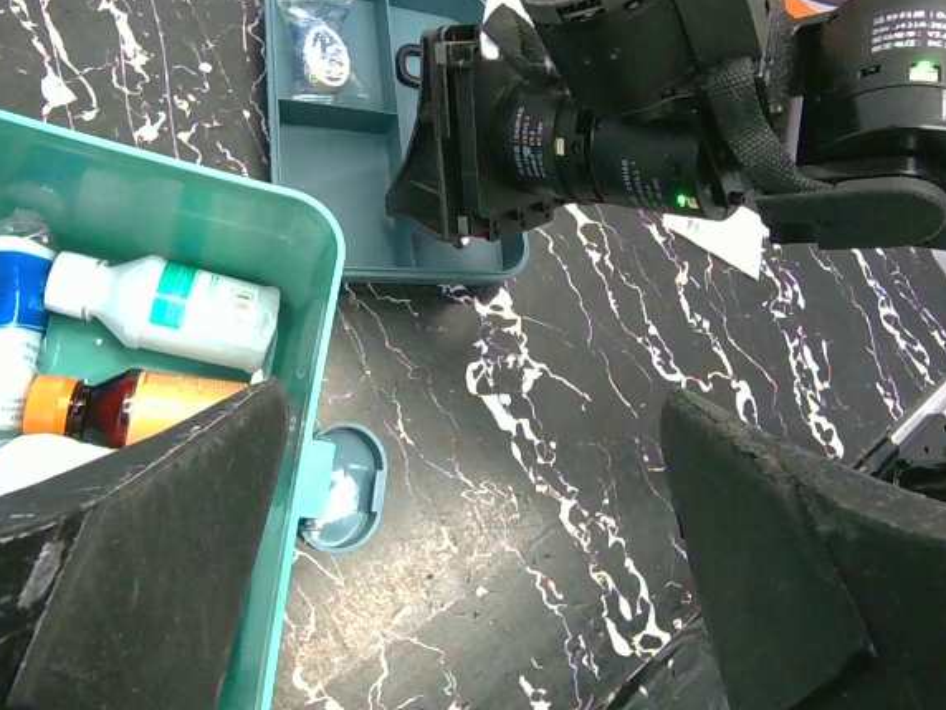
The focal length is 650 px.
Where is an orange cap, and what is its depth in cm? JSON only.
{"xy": [47, 411], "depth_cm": 27.0}
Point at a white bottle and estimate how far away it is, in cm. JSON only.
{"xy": [171, 308], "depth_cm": 29.7}
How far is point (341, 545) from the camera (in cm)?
24.6
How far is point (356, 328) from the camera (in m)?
0.379
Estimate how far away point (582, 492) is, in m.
0.412
